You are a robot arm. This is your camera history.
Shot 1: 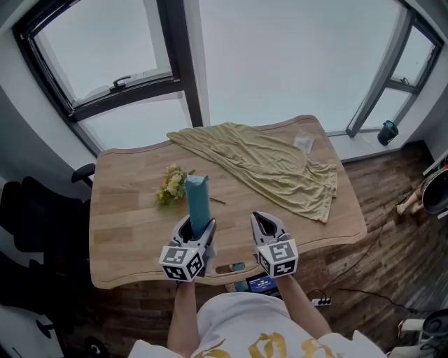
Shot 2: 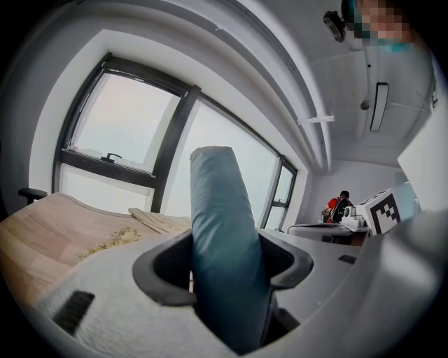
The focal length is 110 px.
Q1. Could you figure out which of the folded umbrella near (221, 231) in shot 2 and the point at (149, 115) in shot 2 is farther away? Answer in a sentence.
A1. Of the pair the folded umbrella near (221, 231) in shot 2 and the point at (149, 115) in shot 2, the one farther out is the point at (149, 115) in shot 2.

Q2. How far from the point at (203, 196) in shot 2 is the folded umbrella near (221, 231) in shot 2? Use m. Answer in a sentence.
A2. The point at (203, 196) in shot 2 lies at a distance from the folded umbrella near (221, 231) in shot 2 of about 0.037 metres.

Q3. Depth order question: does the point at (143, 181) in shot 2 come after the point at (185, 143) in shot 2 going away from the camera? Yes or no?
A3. no

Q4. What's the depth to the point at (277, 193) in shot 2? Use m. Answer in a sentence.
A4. The point at (277, 193) in shot 2 has a depth from the camera of 1.979 metres.

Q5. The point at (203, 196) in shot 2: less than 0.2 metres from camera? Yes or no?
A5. yes

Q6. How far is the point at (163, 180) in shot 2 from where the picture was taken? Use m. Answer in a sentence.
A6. In camera coordinates, the point at (163, 180) in shot 2 has a depth of 0.745 metres.

